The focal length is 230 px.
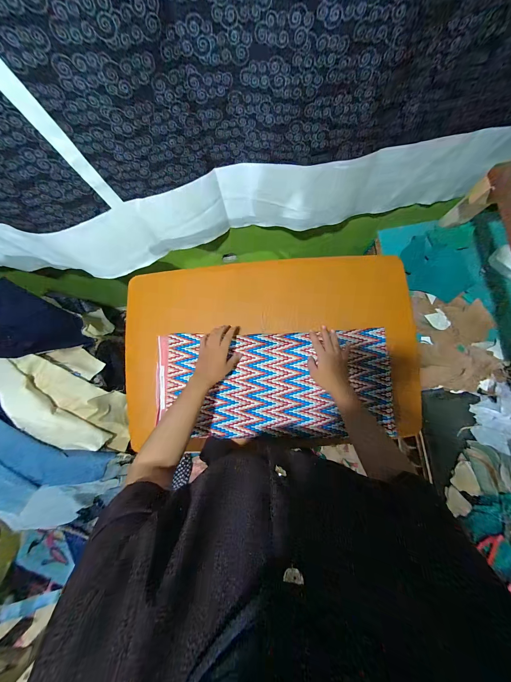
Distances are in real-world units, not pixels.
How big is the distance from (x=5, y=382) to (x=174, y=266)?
56.9 centimetres

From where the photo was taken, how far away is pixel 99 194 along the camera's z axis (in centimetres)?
48.2

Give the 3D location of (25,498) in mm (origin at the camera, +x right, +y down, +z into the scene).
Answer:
(-659, 452, 673)

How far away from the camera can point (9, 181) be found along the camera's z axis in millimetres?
397

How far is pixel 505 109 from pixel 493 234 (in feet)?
1.196

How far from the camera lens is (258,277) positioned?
2.227ft

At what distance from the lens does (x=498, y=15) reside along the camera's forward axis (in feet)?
1.051

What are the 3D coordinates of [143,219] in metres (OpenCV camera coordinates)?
(-0.280, -0.303, 0.587)

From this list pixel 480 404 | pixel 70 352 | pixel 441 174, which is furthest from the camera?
pixel 70 352

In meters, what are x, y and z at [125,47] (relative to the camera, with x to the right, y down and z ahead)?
(-0.162, -0.365, 0.292)

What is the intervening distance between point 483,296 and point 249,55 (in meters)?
0.806

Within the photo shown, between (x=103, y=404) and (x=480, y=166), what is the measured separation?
120.4 cm

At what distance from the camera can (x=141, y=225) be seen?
23.70 inches

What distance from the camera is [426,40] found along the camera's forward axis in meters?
0.329

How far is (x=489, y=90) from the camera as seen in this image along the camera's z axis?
1.358 ft

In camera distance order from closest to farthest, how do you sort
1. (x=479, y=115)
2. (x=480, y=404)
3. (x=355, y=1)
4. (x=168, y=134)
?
(x=355, y=1), (x=168, y=134), (x=479, y=115), (x=480, y=404)

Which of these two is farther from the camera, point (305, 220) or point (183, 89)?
point (305, 220)

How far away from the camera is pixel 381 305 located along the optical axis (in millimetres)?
630

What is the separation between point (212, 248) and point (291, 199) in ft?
1.150

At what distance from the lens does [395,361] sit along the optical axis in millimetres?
647

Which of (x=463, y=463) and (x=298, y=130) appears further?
(x=463, y=463)

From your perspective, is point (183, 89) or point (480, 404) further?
point (480, 404)

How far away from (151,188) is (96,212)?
138 mm
